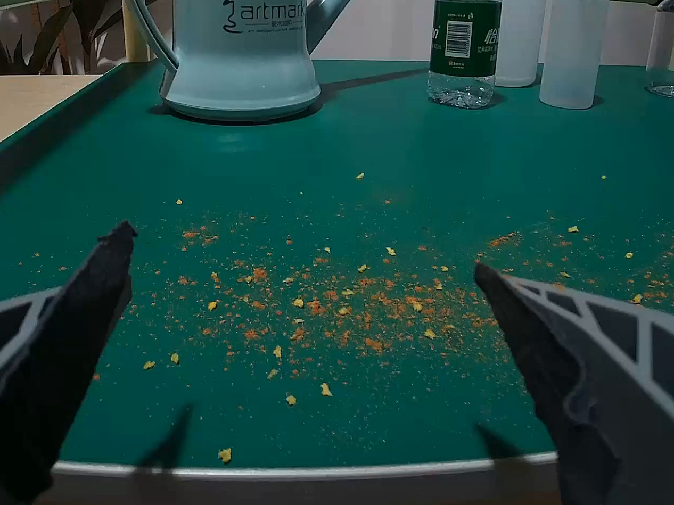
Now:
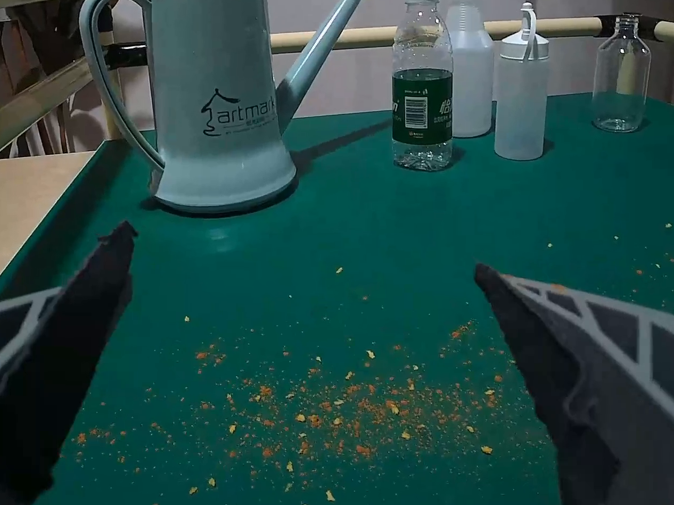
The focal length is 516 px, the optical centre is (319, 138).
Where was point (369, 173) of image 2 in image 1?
[400, 104]
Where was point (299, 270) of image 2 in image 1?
[315, 172]
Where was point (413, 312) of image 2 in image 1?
[443, 218]
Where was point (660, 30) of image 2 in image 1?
out of view
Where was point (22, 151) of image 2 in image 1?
hidden
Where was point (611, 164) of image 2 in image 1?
[668, 120]
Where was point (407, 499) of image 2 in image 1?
[428, 405]
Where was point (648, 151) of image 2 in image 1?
out of view
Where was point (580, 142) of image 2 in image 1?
[632, 101]
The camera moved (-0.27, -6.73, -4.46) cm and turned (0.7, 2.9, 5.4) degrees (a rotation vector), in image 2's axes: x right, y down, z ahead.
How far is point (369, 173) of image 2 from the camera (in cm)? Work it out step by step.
Match in image 1: (400, 104)
Lens distortion: small
Corrected for the turn = (400, 104) rotated by (-0.7, -2.9, -5.4) degrees = (370, 104)
Parallax in y = 104 - 173 = -69 px
Pixels from centre = 104 - 138 = -34 px
Depth = (focal length × move down - pixels from centre × move ahead) / parallax = (516 × (-6.73) - (-34) × (-4.46)) / (-69) = (-3472.68 - 151.64) / (-69) = -3624.32 / (-69) = 52.5 cm
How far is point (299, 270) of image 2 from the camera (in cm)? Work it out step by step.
Match in image 1: (315, 172)
Lens distortion: small
Corrected for the turn = (315, 172) rotated by (-0.7, -2.9, -5.4) degrees = (292, 180)
Parallax in y = 180 - 270 = -90 px
Pixels from centre = 180 - 138 = 42 px
Depth = (focal length × move down - pixels from centre × move ahead) / parallax = (516 × (-6.73) - 42 × (-4.46)) / (-90) = (-3472.68 - (-187.32)) / (-90) = -3285.36 / (-90) = 36.5 cm
